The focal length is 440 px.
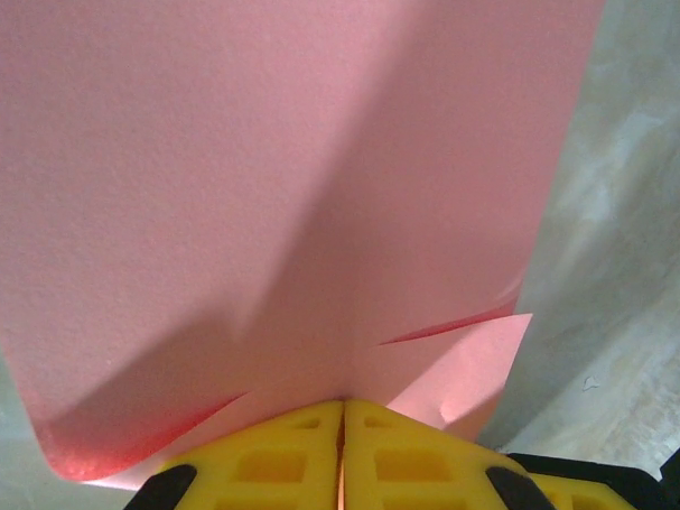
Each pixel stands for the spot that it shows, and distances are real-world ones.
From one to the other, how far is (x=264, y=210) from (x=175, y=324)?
21 millimetres

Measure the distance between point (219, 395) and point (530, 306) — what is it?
0.086 m

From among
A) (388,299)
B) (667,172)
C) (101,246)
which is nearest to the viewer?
(101,246)

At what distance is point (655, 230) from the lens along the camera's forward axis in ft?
0.476

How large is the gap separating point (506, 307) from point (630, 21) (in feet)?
0.221

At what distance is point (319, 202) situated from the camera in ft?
0.221

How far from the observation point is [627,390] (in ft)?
0.676

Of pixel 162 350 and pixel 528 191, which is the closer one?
pixel 162 350

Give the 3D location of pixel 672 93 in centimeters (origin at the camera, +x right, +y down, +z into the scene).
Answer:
(8.7, -4.2, 11.5)

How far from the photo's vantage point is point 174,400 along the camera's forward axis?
67 mm

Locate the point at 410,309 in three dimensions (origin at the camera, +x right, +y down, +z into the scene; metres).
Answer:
(0.014, 0.011, 0.089)

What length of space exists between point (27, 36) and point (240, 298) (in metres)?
0.040

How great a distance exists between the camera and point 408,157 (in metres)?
0.073

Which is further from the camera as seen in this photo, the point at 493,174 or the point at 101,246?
the point at 493,174

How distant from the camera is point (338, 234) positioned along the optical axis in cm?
7.2

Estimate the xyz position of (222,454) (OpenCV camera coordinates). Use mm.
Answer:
(-18, 30, 66)

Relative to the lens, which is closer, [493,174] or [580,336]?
[493,174]

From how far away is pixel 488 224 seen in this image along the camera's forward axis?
0.303 ft

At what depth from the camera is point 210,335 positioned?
0.066 metres

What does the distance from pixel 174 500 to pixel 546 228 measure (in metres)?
0.096

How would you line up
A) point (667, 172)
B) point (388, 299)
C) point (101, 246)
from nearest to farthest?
point (101, 246) → point (388, 299) → point (667, 172)

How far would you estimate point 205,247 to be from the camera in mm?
60
